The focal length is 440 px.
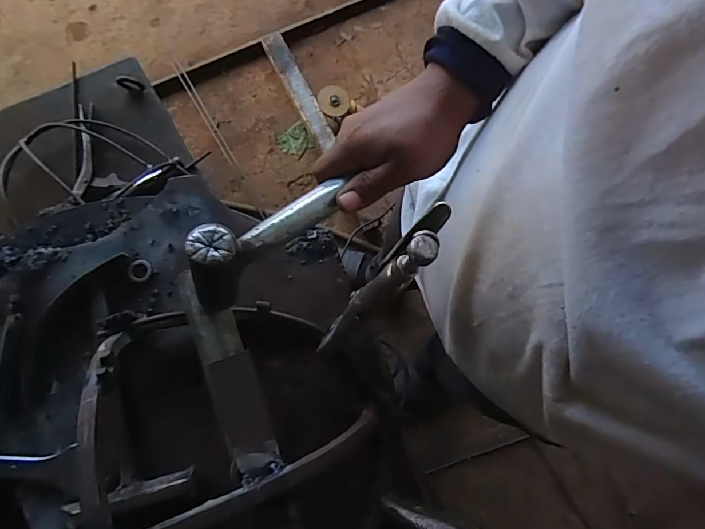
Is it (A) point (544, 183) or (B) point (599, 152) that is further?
(A) point (544, 183)

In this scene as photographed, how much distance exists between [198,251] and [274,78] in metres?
1.183

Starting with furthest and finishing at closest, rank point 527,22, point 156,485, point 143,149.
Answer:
1. point 143,149
2. point 156,485
3. point 527,22

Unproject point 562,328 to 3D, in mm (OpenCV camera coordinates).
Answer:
(104, 32, 217)

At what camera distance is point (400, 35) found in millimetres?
1361

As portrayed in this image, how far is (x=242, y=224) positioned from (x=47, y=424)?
0.217 m

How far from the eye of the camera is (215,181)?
1224 mm

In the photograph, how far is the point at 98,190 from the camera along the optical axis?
668mm

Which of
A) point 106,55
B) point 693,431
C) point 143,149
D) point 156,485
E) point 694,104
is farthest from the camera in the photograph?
point 106,55

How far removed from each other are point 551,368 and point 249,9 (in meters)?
1.430

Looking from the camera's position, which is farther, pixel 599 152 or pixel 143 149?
pixel 143 149

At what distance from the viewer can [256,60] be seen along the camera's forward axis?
1289 mm

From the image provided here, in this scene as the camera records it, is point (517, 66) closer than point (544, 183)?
No

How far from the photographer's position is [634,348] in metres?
0.198

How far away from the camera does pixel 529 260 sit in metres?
0.230

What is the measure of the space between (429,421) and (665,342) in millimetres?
1136

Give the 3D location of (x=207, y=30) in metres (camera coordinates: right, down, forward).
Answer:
(-0.433, -0.698, 1.313)

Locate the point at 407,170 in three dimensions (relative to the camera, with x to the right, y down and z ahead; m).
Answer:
(0.040, -0.069, 0.323)

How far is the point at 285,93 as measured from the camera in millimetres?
1302

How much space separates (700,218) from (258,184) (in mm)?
1161

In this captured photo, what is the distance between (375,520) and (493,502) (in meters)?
1.108

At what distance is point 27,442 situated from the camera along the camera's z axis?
335 millimetres

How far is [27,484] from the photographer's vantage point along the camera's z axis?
33.0cm
